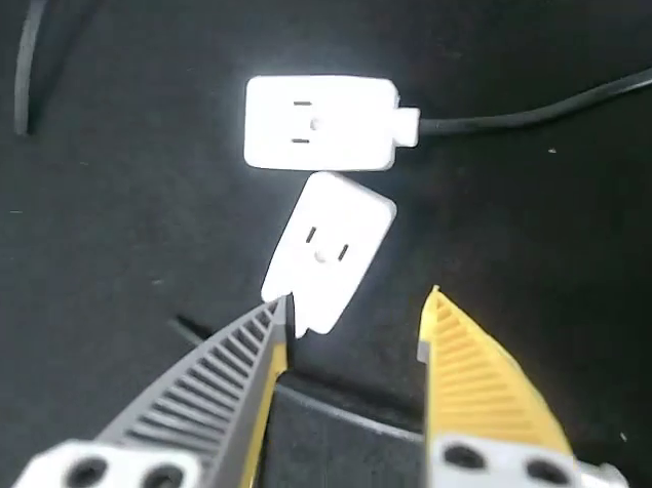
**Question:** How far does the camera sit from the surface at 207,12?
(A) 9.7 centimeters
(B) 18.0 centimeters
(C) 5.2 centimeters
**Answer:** B

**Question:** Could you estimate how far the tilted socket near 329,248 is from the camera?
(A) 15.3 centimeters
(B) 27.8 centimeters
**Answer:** A

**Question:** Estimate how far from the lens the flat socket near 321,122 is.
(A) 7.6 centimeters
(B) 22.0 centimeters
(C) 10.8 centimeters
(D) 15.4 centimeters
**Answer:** D

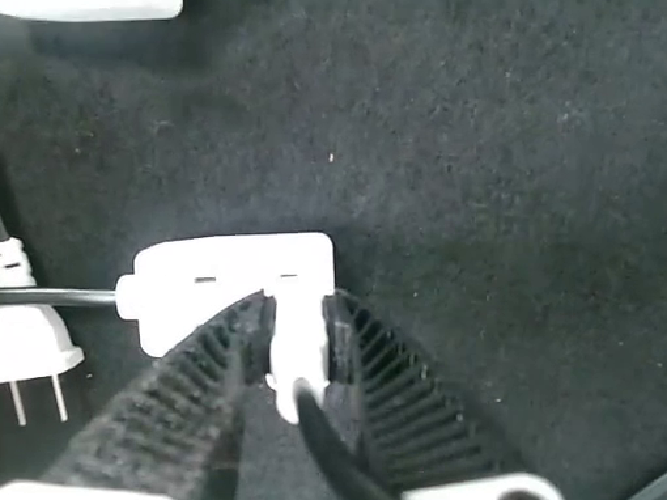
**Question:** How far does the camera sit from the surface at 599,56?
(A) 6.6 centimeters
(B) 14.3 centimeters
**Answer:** B

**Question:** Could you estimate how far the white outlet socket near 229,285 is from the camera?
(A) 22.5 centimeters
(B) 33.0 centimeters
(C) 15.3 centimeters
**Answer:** C

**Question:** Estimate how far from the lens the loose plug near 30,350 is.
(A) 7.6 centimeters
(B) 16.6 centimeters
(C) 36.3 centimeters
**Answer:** B

